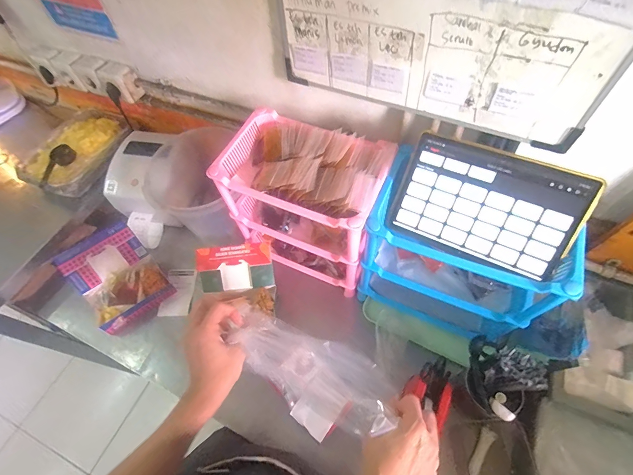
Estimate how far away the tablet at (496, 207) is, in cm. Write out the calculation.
Endpoints: (403, 174), (580, 232)
Actual size ≈ 28.7 cm
Apparent size = √((580 − 403)² + (232 − 174)²) = 186 px
Focal length ≈ 320 px
Depth = focal length × actual size / apparent size = 320 × 28.7 / 186 = 49.4 cm
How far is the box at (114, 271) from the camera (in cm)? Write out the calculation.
Endpoints: (84, 238), (145, 321)
Actual size ≈ 25.7 cm
Apparent size = √((145 − 84)² + (321 − 238)²) = 103 px
Depth = focal length × actual size / apparent size = 320 × 25.7 / 103 = 79.8 cm
